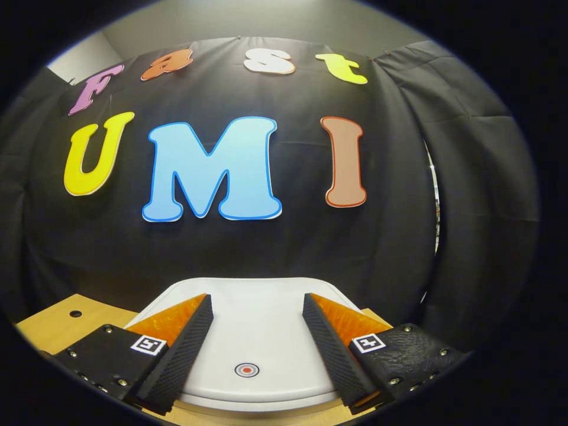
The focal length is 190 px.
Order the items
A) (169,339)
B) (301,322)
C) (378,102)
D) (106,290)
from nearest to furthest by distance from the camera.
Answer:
(169,339) < (301,322) < (106,290) < (378,102)

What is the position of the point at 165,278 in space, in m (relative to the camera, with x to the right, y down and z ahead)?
(-0.301, 0.196, 0.388)

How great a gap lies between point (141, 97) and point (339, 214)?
0.75 metres

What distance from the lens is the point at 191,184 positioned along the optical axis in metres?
0.39

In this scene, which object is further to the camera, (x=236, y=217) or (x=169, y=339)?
(x=236, y=217)

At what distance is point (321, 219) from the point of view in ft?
1.59

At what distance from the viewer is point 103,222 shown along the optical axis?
1.100 ft

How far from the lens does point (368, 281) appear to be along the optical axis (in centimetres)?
54.8

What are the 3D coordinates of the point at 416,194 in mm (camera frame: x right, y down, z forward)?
(444, -73, 509)

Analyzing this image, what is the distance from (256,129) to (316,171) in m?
0.19

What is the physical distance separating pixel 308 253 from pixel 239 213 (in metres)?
0.22

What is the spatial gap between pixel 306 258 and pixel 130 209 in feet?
1.60

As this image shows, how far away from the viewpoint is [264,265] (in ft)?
1.47

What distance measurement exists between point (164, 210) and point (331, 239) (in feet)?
1.44

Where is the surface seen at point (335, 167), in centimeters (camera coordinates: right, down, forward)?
(14.2, -13.8, 48.2)

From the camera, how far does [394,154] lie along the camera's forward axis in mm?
525

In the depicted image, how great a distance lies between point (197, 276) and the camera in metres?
0.41

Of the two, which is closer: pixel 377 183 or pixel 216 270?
pixel 216 270

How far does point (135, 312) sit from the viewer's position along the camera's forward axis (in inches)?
14.67

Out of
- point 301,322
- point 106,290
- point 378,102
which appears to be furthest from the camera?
point 378,102

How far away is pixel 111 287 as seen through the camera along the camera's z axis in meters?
0.34

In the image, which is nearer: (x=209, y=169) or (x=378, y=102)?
(x=209, y=169)

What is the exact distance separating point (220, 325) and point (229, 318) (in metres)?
0.01
